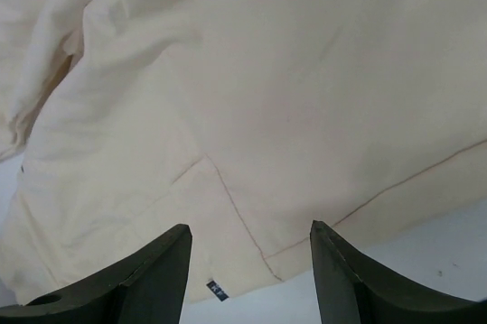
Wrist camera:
depth reading for the trousers seen at (288, 82): 226 millimetres.
depth reading for the small dark tag seen at (216, 291): 339 millimetres.
lateral move to align with the small dark tag seen at (216, 291): Left 39 millimetres.
hand lateral shift for the trousers seen at (288, 82): Right 22 millimetres.
